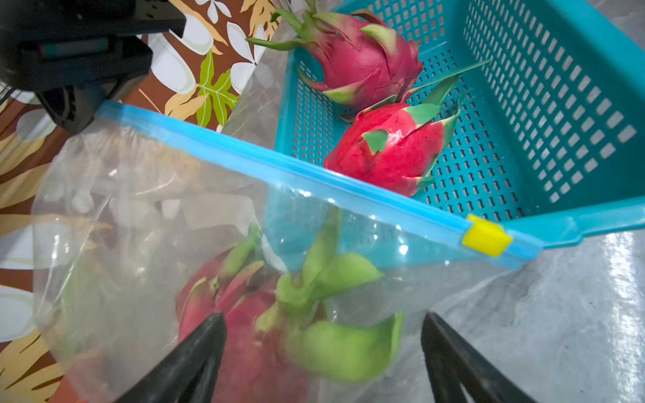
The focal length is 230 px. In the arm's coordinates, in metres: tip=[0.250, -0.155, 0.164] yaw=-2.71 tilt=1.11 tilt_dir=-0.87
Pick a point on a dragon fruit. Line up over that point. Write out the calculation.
Dragon fruit: pixel (339, 38)
Where the gripper would land: (402, 341)
Error right in the picture ≈ 0.009 m (as if seen from straight overhead; perspective puts the point's pixel left of the landing spot)
Error up in the picture ≈ 0.291 m
Picture right, in the arm's axes = (cos(yaw), sin(yaw)) = (cos(-2.71), sin(-2.71)) = (-0.908, -0.418)
Picture up, in the arm's axes = (-sin(yaw), cos(yaw)) = (0.418, -0.908)
Move = error right × picture right + error up × picture up = 0.009 × (-0.908, -0.418) + 0.291 × (0.418, -0.908) = (0.113, -0.268) m
Target = tip + move = (0.250, -0.155) + (0.113, -0.268) = (0.363, -0.423) m
Length of the move = √(0.113² + (-0.268)²) = 0.291 m
Lined up already (within 0.02 m)? 0.291 ≥ 0.02, so no
